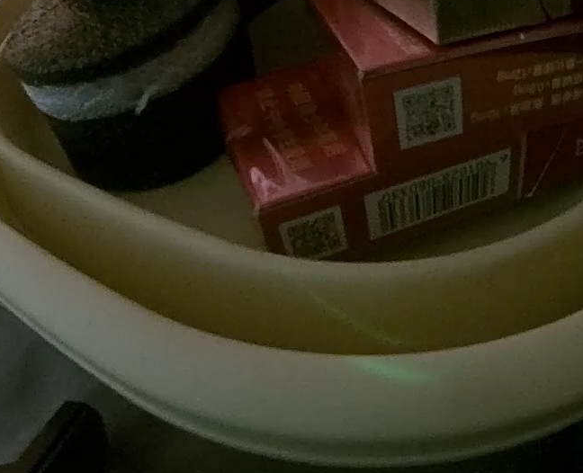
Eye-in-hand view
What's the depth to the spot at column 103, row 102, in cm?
I'd say 11.7 cm.

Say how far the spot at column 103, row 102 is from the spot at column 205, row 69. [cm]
Somewhere around 2.4 cm.

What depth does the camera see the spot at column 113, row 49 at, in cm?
About 11.1 cm from the camera.

